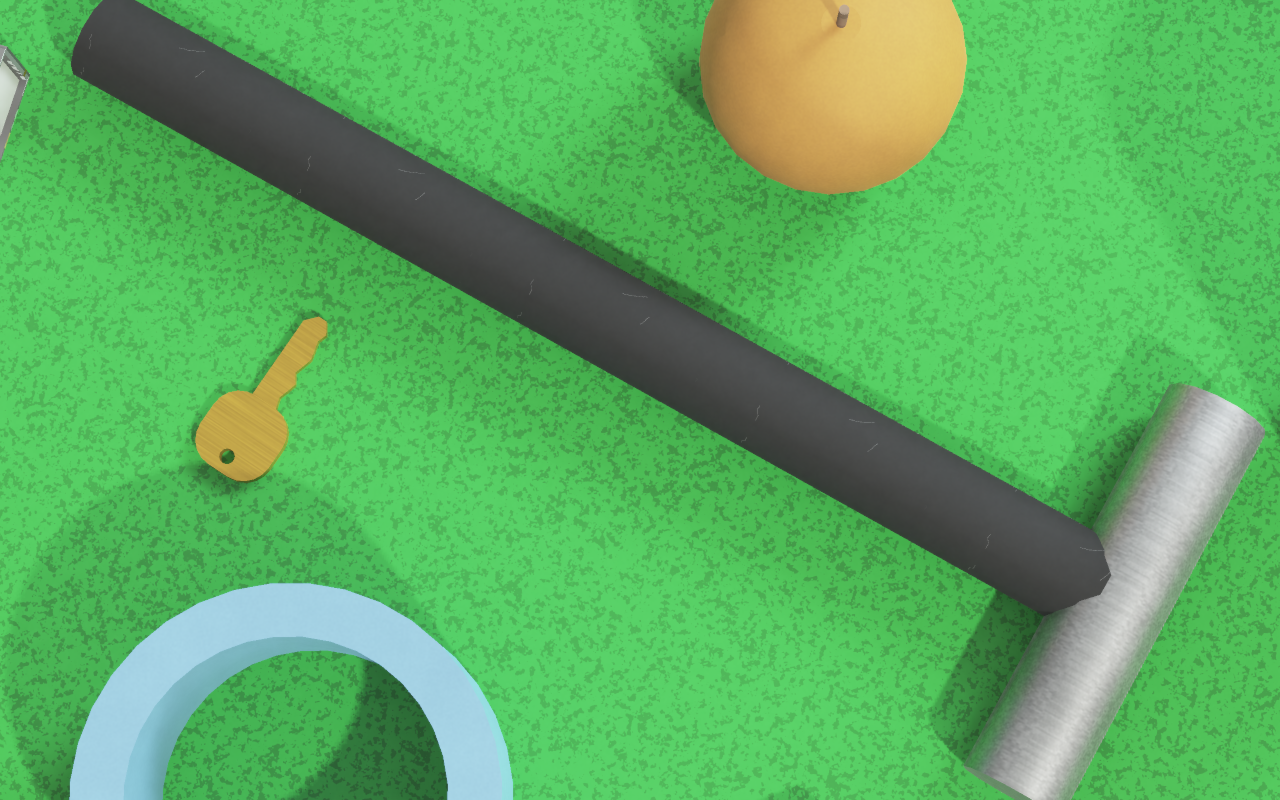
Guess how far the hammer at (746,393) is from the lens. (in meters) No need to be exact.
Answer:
Around 0.63 m
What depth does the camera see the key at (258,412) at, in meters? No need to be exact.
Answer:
Around 0.65 m
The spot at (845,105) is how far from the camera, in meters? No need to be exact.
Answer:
Around 0.61 m
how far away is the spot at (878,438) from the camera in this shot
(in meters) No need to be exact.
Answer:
Around 0.63 m
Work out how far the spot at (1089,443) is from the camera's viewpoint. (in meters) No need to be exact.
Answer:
Around 0.65 m
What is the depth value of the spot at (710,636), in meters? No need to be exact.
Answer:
Around 0.65 m
